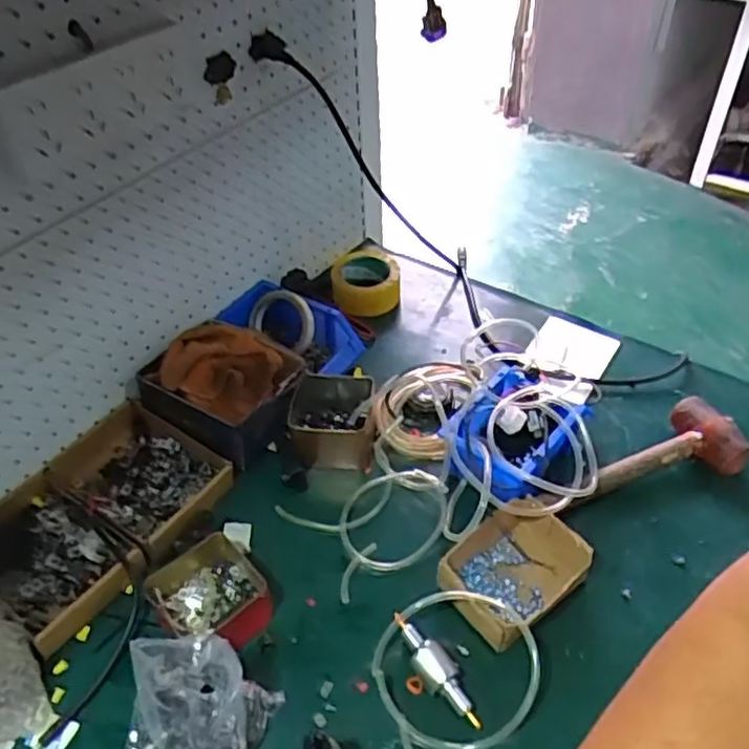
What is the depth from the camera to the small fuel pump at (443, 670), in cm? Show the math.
Edge pixels: (396, 612), (480, 729)
Physical span parallel to the image plane ≈ 13.8 cm
Span in pixels = √((480 - 396)² + (729 - 612)²) = 144 px
Focal length ≈ 700 px
Distance from the camera = focal length · physical span / span in pixels = 700 · 13.8 / 144 = 67.1 cm
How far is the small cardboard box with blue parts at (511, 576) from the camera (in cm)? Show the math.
Edge pixels: (460, 615), (565, 523)
Physical span parallel to the image plane ≈ 14.5 cm
Span in pixels = √((565 - 460)² + (615 - 523)²) = 140 px
Distance from the camera = focal length · physical span / span in pixels = 700 · 14.5 / 140 = 72.5 cm
